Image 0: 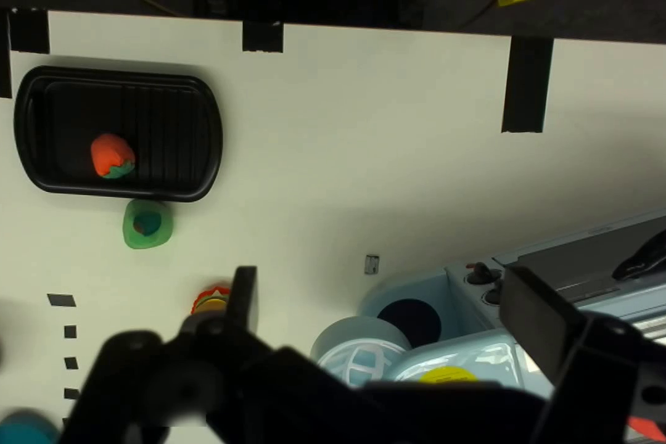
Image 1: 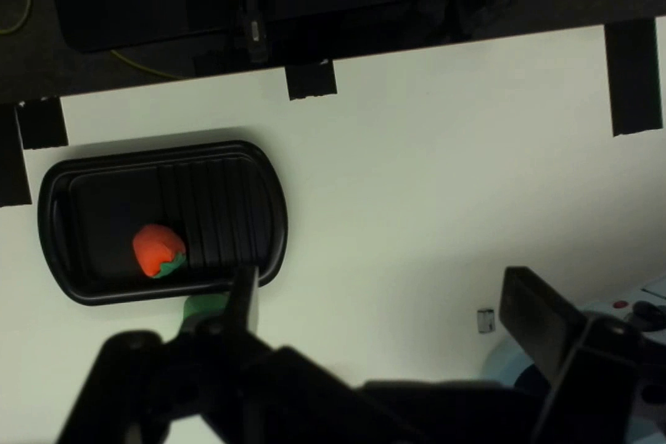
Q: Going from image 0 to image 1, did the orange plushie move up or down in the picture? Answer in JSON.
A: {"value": "down"}
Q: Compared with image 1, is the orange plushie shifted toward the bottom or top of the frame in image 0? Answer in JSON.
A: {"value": "top"}
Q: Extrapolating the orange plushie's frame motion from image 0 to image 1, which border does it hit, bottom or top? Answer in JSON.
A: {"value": "bottom"}
